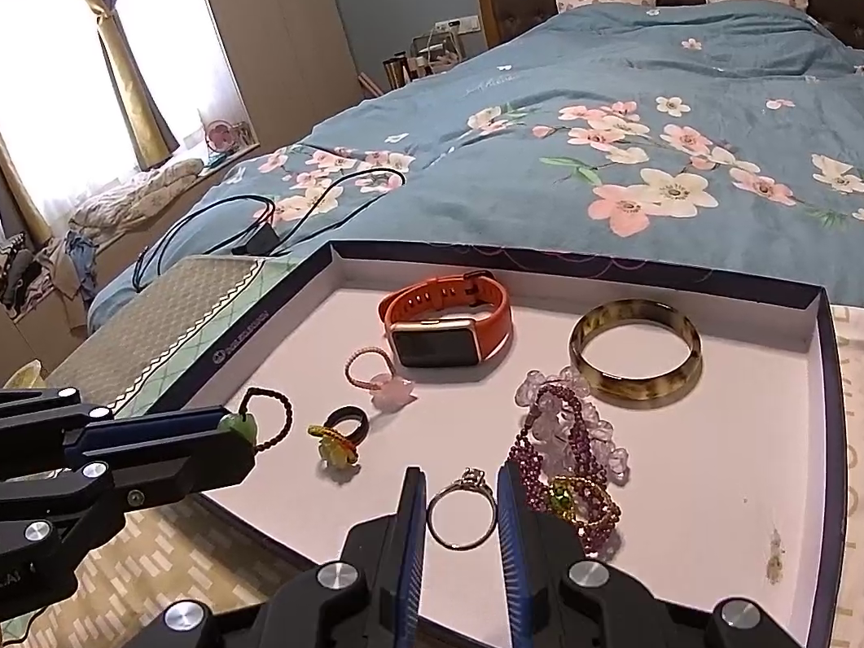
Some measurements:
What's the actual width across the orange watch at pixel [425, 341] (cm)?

approx. 6.1 centimeters

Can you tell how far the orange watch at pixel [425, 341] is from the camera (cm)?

approx. 23.9 centimeters

